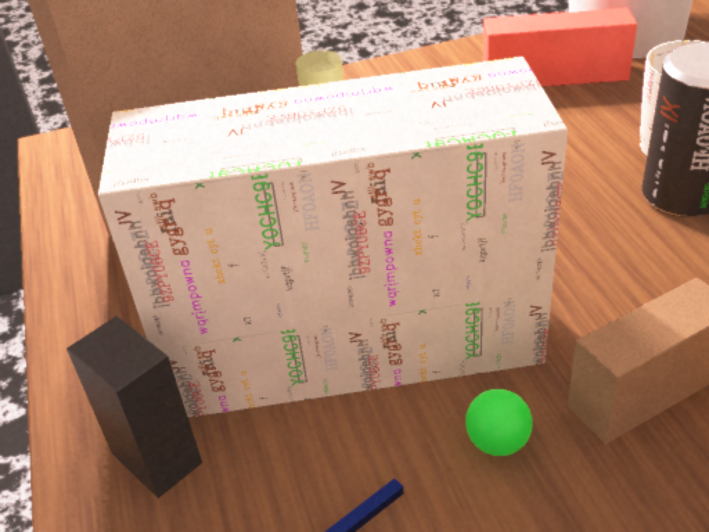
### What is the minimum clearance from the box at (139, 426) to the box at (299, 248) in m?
0.009

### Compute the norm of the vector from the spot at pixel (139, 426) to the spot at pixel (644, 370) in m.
0.290

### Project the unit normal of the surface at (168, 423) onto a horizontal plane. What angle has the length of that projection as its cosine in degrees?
0

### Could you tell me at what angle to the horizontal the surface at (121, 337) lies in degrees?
0

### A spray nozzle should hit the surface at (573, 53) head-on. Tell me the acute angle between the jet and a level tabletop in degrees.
0

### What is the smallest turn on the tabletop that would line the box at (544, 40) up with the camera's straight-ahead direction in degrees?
86

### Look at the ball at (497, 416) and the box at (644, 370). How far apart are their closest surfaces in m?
0.034

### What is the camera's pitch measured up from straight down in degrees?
49

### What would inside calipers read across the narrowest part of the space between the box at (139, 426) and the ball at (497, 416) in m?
0.165

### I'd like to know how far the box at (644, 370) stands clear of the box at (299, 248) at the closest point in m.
0.037

